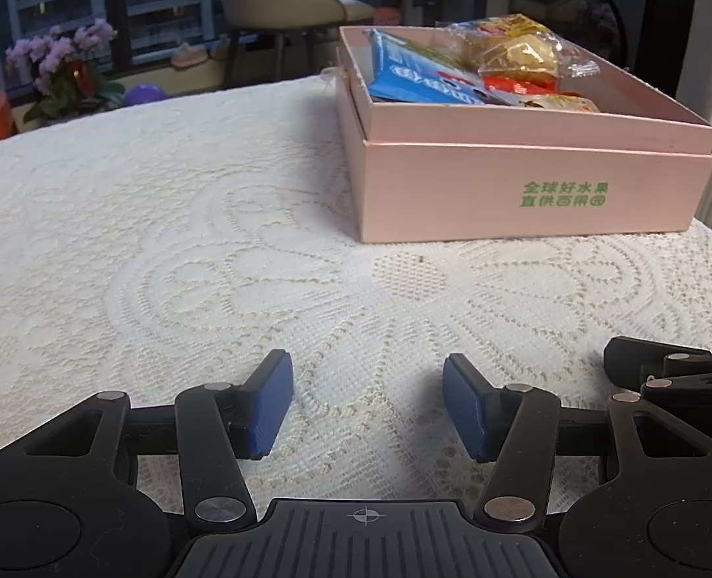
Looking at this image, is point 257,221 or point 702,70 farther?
point 702,70

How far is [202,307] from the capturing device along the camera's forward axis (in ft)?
0.641

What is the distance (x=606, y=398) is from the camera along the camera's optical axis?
0.530 ft

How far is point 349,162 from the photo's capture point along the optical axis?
0.887ft

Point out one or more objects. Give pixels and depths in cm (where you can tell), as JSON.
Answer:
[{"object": "blue snack packet", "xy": [414, 79], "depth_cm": 23.7}, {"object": "pink box", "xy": [534, 196], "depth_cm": 22.2}, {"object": "white lace tablecloth", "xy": [133, 261]}, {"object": "clear-wrapped yellow pastry", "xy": [514, 53]}]

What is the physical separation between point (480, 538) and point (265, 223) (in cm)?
20.8

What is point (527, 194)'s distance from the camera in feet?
0.724

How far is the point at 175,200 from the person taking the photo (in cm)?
26.1

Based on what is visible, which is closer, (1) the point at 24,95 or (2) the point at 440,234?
(2) the point at 440,234

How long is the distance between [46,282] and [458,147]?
0.666ft

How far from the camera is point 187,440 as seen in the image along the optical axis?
0.271 ft

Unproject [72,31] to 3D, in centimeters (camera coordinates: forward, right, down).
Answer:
(141.8, -106.6, -93.0)

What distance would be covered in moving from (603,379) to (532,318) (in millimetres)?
41

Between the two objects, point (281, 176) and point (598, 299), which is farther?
point (281, 176)

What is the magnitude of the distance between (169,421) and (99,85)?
1.898m

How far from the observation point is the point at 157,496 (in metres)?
0.128

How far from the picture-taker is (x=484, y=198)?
220 mm

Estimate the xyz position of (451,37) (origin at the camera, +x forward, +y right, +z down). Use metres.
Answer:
(0.341, 0.074, -0.193)
